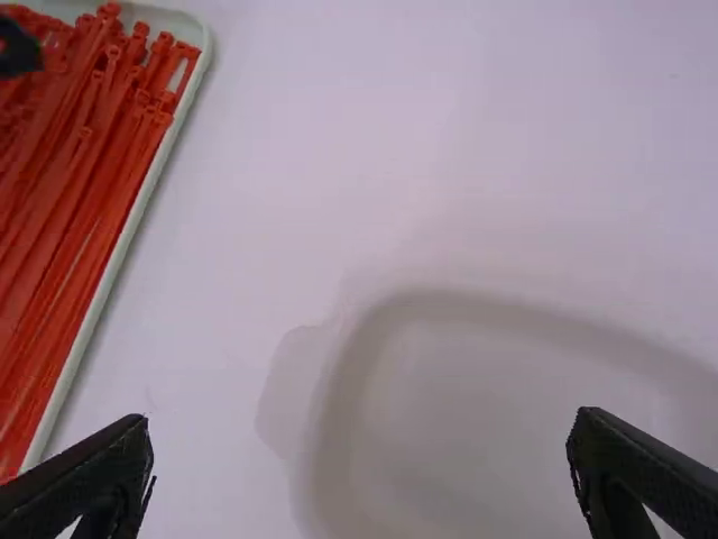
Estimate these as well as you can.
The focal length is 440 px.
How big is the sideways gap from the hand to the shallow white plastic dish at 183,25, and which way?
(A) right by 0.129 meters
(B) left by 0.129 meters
B
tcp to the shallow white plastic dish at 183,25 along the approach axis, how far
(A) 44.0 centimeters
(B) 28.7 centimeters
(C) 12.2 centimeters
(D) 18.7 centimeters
B
